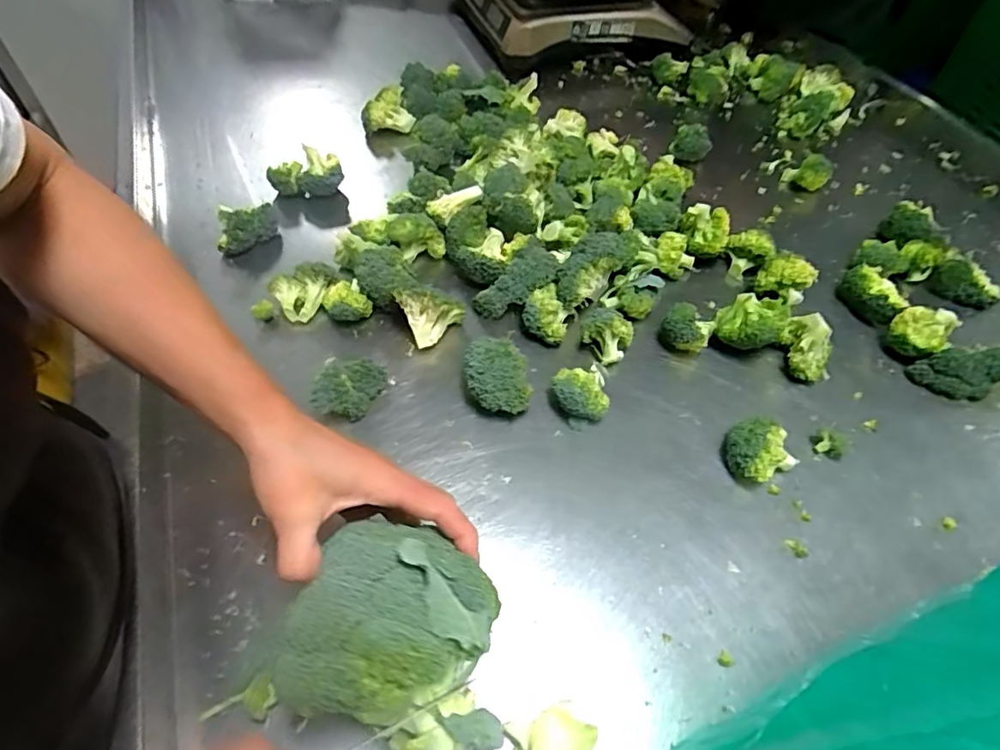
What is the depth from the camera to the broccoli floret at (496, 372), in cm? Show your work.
Edge pixels: (496, 338), (497, 415)
Actual size across the view ~ 6.8 cm
Apparent size = sqrt((497 - 496)**2 + (415 - 338)**2) = 77 px
Focal length ~ 560 px
Distance from the camera = focal length * actual size / apparent size = 560 * 6.8 / 77 = 49.5 cm
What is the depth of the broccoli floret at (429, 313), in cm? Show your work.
Edge pixels: (407, 287), (434, 345)
Actual size across the view ~ 6.1 cm
Apparent size = sqrt((434 - 407)**2 + (345 - 287)**2) = 64 px
Distance from the camera = focal length * actual size / apparent size = 560 * 6.1 / 64 = 53.4 cm
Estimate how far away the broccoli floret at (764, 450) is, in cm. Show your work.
Edge pixels: (723, 461), (798, 461)
Actual size across the view ~ 6.4 cm
Apparent size = 798 - 723 = 75 px
Distance from the camera = focal length * actual size / apparent size = 560 * 6.4 / 75 = 47.8 cm
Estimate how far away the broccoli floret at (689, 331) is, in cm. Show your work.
Edge pixels: (664, 316), (706, 347)
Actual size across the view ~ 5.1 cm
Apparent size = sqrt((706 - 664)**2 + (347 - 316)**2) = 52 px
Distance from the camera = focal length * actual size / apparent size = 560 * 5.1 / 52 = 54.9 cm
